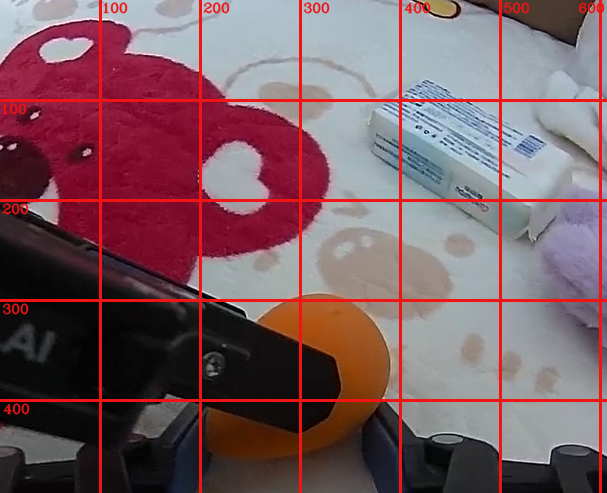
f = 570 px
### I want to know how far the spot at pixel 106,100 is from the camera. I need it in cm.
26.5 centimetres

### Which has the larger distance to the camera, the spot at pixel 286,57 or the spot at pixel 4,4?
the spot at pixel 4,4

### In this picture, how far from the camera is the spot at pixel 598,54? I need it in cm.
24.0 centimetres

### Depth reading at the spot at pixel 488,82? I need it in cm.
28.2 centimetres

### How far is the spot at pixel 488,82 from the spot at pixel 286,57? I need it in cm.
10.5 centimetres

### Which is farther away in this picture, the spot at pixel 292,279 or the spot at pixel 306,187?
the spot at pixel 306,187

